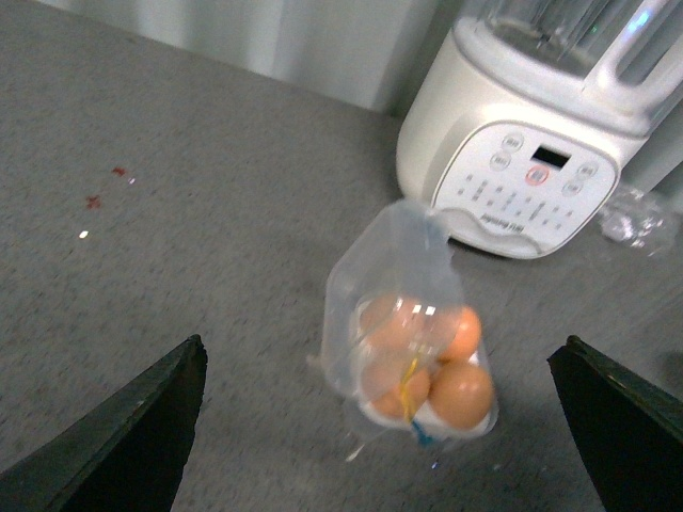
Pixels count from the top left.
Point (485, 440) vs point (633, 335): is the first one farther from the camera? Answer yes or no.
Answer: No
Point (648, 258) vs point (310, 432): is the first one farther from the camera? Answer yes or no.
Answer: Yes
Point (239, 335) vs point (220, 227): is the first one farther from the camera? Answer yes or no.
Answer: No
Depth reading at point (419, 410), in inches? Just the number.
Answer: 9.9
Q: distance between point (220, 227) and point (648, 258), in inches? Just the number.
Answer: 22.2
